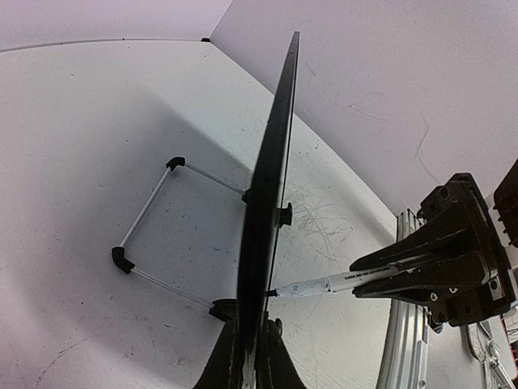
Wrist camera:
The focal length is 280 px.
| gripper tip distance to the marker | 7.3 centimetres |
